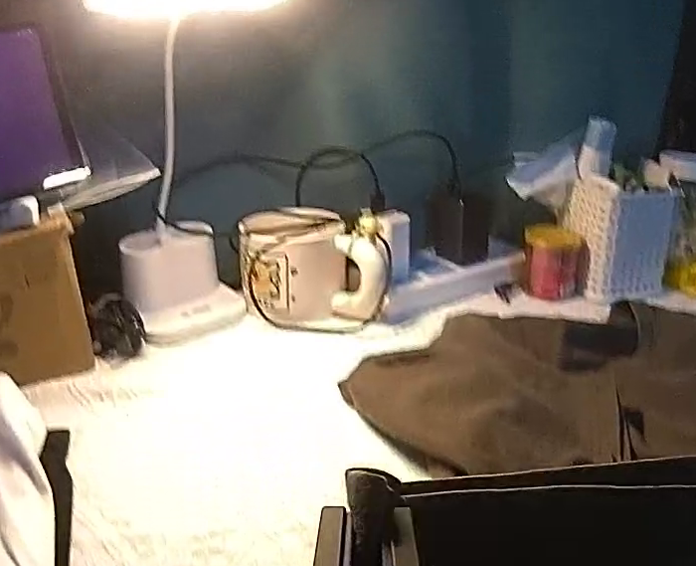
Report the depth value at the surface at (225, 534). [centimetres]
30.6
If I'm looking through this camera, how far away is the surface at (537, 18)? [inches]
20.6
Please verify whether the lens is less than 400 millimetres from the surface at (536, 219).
Nope
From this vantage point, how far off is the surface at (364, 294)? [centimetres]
52.7
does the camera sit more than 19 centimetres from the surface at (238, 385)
Yep
